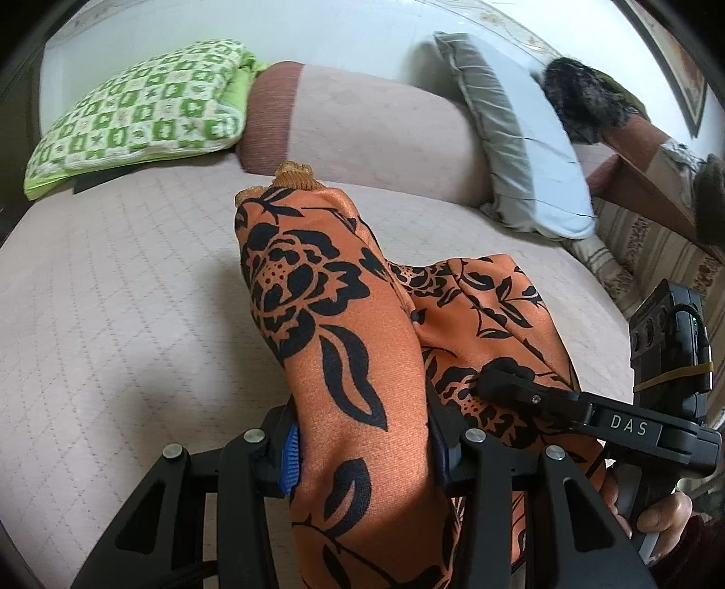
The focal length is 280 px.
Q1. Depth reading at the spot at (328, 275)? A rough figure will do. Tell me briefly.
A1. Measured from the camera, the spot at (328, 275) is 12 centimeters away.

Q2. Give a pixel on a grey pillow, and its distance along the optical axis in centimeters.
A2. (517, 136), 40 centimeters

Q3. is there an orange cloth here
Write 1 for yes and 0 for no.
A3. 1

